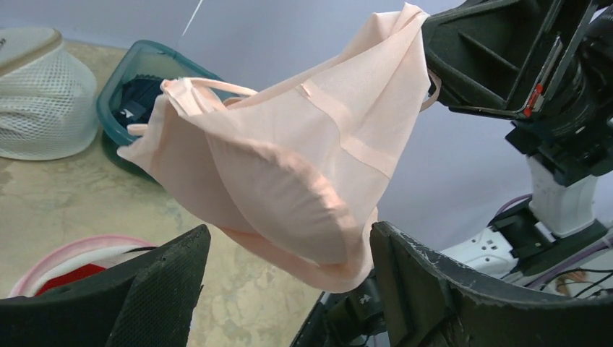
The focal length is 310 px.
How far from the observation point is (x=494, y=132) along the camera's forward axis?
0.642m

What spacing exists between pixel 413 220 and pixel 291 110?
0.678 m

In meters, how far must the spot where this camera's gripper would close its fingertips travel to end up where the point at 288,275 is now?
0.460

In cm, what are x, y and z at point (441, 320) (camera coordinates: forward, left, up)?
(8.2, -3.5, -3.8)

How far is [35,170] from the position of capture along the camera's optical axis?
0.397 meters

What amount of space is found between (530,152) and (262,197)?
330 millimetres

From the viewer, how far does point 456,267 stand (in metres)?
0.092

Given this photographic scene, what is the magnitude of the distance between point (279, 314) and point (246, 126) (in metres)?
0.447

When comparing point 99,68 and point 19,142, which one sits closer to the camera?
point 19,142

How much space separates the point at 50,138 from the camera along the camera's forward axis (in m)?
0.382

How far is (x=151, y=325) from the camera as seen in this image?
0.307ft

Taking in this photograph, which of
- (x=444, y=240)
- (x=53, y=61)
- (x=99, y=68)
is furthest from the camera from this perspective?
(x=444, y=240)

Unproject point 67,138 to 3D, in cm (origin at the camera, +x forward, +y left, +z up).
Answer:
(40.2, 31.9, 5.0)

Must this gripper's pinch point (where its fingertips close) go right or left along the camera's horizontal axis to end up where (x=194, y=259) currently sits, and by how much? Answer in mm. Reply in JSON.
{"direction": "left", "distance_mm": 40}

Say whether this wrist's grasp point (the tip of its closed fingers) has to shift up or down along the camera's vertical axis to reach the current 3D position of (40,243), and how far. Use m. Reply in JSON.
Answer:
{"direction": "down", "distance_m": 0.050}

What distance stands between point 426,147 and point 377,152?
0.603 meters

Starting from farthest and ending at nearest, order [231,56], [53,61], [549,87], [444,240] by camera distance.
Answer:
[231,56]
[444,240]
[53,61]
[549,87]

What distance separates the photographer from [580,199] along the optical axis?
0.377 m

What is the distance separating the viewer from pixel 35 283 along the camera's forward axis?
222 millimetres

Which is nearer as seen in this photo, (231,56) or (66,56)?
(66,56)

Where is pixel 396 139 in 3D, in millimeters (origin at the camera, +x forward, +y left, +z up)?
(149, -41, 18)

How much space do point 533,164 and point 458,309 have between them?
14.55 inches

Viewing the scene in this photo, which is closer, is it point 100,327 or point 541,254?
point 100,327

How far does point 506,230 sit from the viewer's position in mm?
482

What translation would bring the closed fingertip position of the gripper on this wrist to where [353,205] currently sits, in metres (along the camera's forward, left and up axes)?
(-0.010, -0.026, 0.012)

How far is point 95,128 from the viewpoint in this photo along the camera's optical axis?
0.454 meters

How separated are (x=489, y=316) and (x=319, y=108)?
3.98 inches
